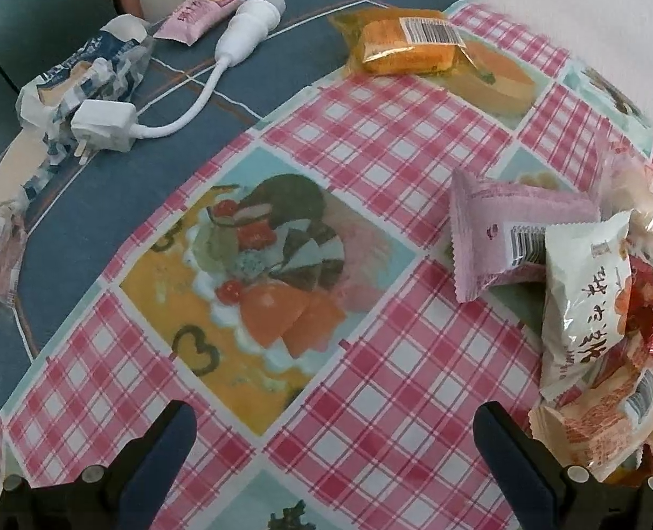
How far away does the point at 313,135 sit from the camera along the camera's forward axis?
19.0 cm

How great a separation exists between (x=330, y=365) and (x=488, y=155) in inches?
6.29

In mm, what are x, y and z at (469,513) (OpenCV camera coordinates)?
(66, 110, 108)

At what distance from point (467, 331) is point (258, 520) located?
0.425 ft

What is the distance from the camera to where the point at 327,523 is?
110 millimetres

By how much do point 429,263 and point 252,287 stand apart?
0.280 feet

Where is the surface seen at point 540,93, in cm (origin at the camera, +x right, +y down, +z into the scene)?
(17.9, -15.6, 21.4)

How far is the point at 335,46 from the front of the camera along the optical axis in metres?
0.234

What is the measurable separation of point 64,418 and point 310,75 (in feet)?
0.894

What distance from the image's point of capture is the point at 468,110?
20.1 cm

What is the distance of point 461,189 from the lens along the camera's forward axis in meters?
0.143

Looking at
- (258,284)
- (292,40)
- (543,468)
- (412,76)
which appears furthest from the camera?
(292,40)

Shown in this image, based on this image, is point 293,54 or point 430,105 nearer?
point 430,105

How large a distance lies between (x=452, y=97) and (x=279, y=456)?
0.811 feet

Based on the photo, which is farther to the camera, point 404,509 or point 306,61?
point 306,61

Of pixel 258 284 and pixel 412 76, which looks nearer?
pixel 258 284

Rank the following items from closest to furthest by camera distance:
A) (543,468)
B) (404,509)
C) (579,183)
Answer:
(543,468)
(404,509)
(579,183)

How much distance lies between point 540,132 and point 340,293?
0.198 meters

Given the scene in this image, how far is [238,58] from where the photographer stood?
0.717ft

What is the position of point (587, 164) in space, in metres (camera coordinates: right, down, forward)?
(0.196, -0.085, 0.187)

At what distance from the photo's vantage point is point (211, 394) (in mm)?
133

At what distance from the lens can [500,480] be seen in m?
0.072

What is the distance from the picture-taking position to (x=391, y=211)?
0.551ft
